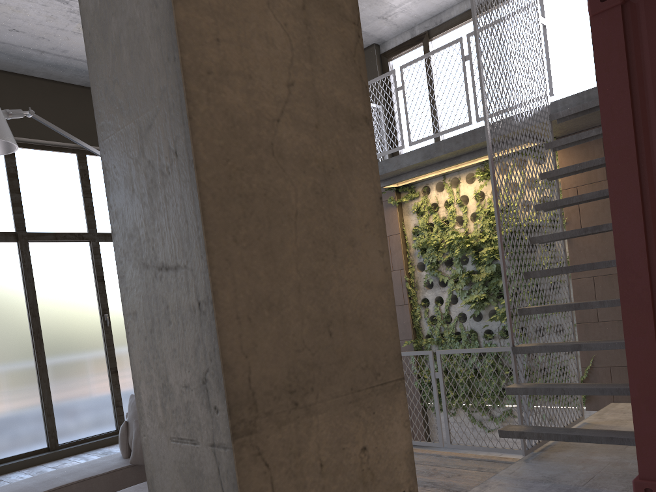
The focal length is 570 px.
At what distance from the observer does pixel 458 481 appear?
443 cm

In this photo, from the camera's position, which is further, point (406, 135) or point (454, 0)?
point (406, 135)

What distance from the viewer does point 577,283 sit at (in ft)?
21.1

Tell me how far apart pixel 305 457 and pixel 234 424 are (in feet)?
0.62

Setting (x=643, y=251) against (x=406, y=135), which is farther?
(x=406, y=135)

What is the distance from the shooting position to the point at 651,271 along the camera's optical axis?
320 centimetres

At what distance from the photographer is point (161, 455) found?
1.14m

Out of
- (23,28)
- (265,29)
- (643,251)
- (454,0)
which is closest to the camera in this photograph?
(265,29)

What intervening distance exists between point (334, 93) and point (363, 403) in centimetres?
69

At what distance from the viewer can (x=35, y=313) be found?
7565 millimetres

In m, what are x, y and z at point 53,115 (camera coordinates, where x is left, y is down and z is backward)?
(3.76, -1.76, -8.18)

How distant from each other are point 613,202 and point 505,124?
72.7 inches

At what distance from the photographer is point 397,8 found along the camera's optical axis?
7.64m

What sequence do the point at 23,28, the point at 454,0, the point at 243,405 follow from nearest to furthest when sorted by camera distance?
the point at 243,405 < the point at 23,28 < the point at 454,0

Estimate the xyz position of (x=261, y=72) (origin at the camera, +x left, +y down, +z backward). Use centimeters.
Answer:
(13, -33, -118)

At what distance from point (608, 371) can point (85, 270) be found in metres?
6.97

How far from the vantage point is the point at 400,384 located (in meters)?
1.34

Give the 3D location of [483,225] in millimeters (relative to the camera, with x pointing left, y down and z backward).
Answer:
(-1980, -246, -7428)

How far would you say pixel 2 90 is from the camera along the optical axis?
7756mm

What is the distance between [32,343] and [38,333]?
0.14 m

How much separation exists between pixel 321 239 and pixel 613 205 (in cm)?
268

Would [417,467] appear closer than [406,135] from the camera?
Yes

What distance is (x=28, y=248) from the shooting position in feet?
25.2
